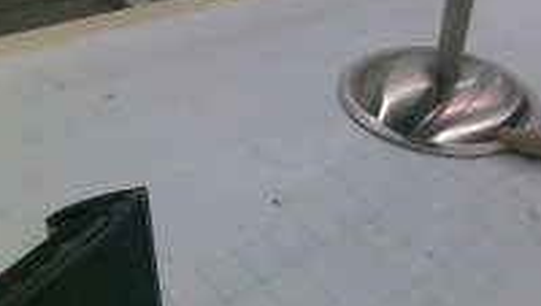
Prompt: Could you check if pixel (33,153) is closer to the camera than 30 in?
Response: yes

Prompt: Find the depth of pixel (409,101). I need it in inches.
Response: The depth is 15.9 in.

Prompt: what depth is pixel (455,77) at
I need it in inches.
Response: Pixel (455,77) sits about 16.4 in away.

